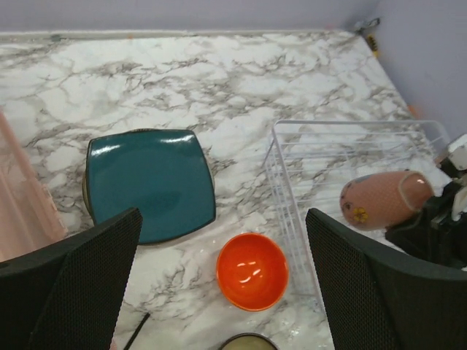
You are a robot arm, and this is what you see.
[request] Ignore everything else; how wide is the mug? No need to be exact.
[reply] ~70mm.
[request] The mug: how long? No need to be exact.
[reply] ~119mm.
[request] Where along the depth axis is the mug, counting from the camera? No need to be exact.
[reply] ~361mm.
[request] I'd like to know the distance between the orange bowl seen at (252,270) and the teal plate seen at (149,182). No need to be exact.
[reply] ~212mm.
